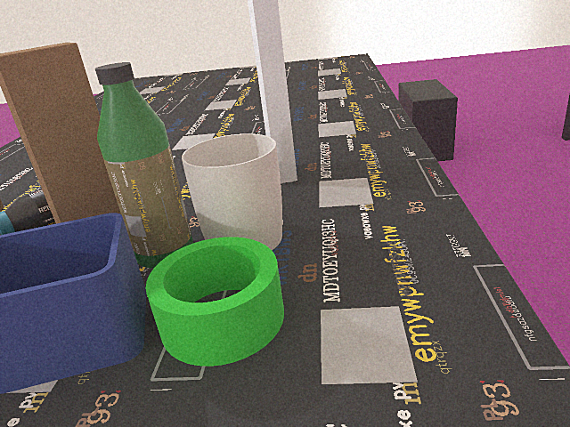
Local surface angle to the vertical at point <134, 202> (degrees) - 0 degrees
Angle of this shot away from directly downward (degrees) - 62 degrees
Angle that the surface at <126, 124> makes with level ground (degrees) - 65 degrees
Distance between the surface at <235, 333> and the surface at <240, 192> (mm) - 137mm
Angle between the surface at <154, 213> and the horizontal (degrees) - 90 degrees
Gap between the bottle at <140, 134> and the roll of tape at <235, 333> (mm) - 57mm
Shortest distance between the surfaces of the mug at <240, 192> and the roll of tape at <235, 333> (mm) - 29mm
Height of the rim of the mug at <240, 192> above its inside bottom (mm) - 98mm
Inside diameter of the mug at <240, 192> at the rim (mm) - 88mm
